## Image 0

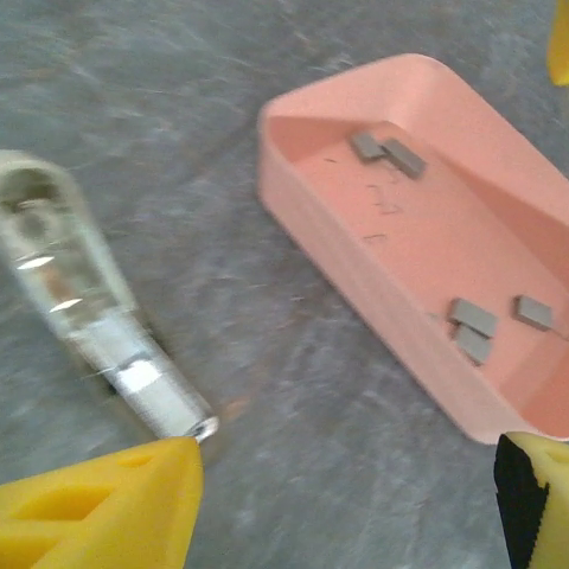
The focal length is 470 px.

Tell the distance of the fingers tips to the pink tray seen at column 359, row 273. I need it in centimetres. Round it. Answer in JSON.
{"answer_cm": 10}
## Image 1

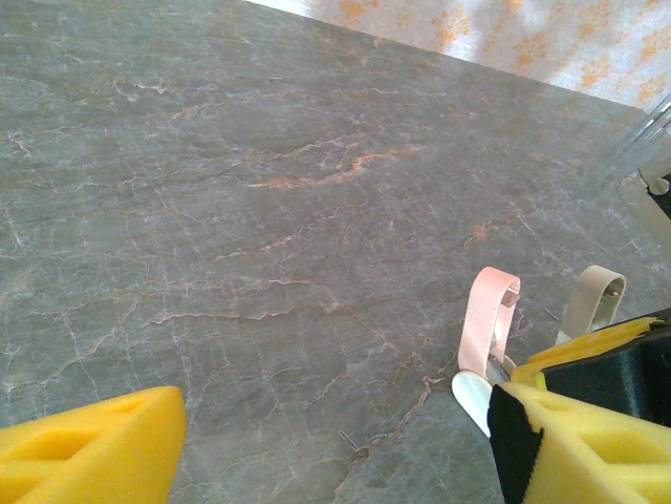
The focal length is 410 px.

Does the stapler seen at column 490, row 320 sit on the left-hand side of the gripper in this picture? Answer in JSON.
{"answer": false}
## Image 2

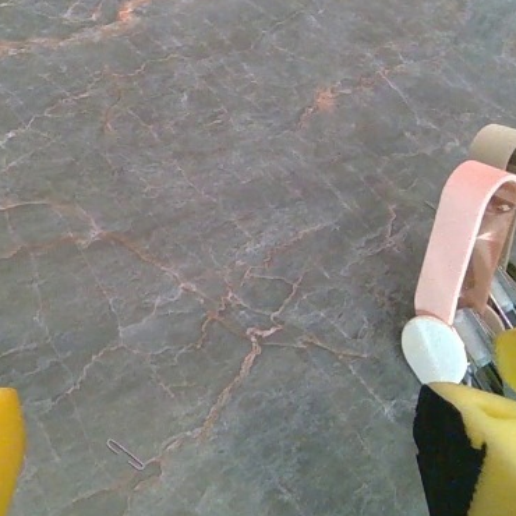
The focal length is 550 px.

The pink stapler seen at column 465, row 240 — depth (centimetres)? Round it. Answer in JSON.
{"answer_cm": 18}
